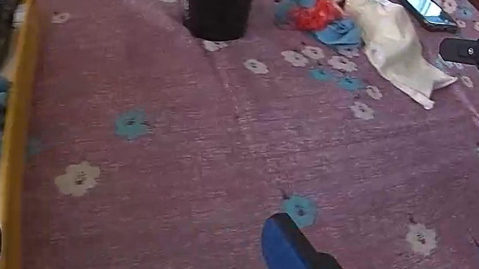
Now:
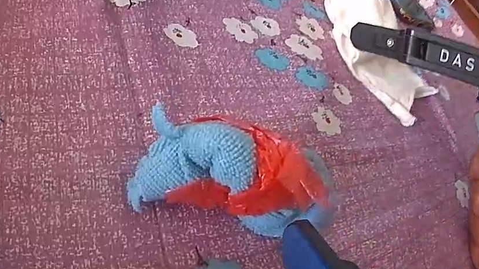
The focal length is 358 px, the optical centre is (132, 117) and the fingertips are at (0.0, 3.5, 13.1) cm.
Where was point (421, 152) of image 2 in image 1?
[443, 126]
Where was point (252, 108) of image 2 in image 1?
[309, 108]
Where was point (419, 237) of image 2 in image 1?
[445, 184]
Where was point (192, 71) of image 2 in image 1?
[267, 88]
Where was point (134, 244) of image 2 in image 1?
[245, 187]
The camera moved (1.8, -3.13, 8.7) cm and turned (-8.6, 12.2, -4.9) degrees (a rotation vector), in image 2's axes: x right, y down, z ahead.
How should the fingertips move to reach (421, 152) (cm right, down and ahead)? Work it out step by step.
Match in image 1: (443, 126)
Lens distortion: too large to triangulate
Depth by eye ≈ 17.9 cm
Right of the camera ≈ 19.2 cm
Down from the camera ≈ 2.3 cm
From the fingertips = (right, down, depth) - fingertips = (19.2, 2.3, 17.9) - (0.0, 3.5, 13.1) = (19.2, -1.2, 4.8) cm
Between the fingers? no
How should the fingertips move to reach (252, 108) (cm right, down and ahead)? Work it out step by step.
Match in image 1: (309, 108)
Lens distortion: significant, but it mostly cancels in the depth
With the camera's turn undone = (309, 108) rotated by (8.6, -12.2, 4.9) degrees = (226, 67)
Disparity in y = 67 - 108 = -41 px
Pixels from centre = 67 - 117 = -50 px
Depth = (focal length · move down - pixels from centre · move ahead) / disparity = (358 · (-3.13) - (-50) · 8.7) / (-41) = (-1120.54 - (-435)) / (-41) = -685.54 / (-41) = 16.7 cm
Right of the camera ≈ 5.8 cm
Down from the camera ≈ -0.4 cm
From the fingertips = (right, down, depth) - fingertips = (5.8, -0.4, 16.7) - (0.0, 3.5, 13.1) = (5.8, -3.9, 3.6) cm
Between the fingers? no
